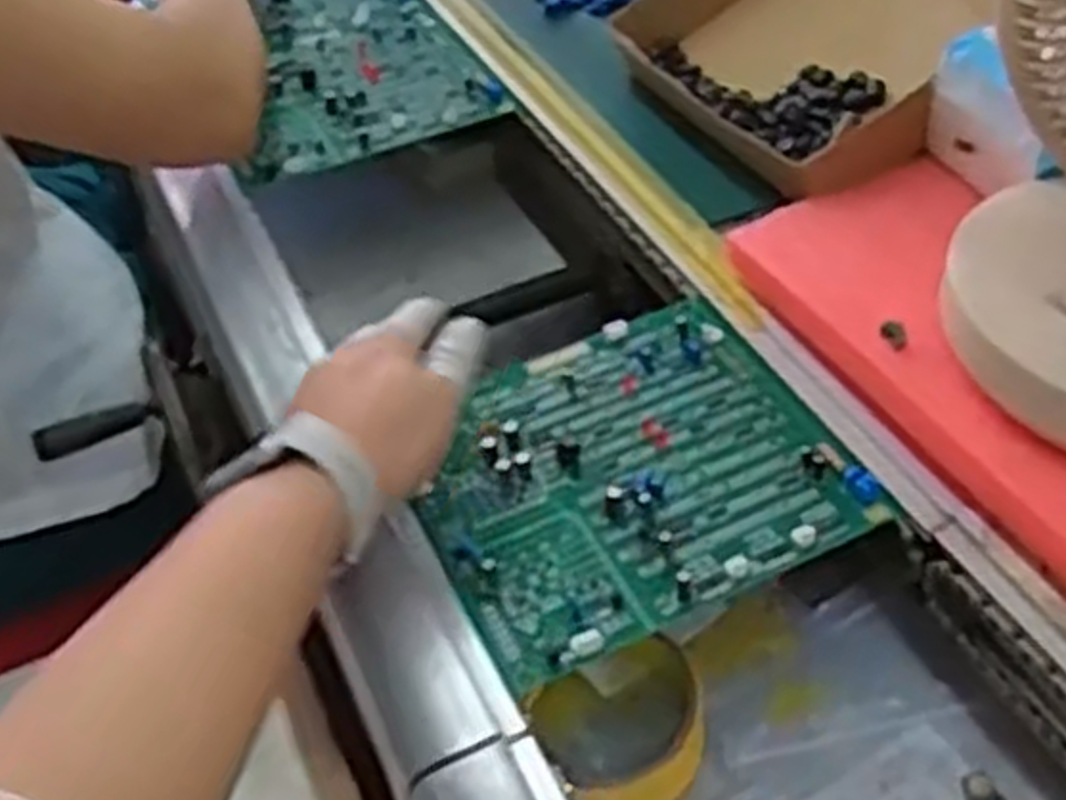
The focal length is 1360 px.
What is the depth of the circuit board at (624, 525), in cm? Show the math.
Opposite edges: (448, 579), (794, 396)
True size ≈ 18.0 cm
Size in the image = sqrt((794 - 448)^2 + (579 - 396)^2) = 391 px
Distance from the camera = focal length * true size / size in the image = 1360 * 18.0 / 391 = 62.6 cm
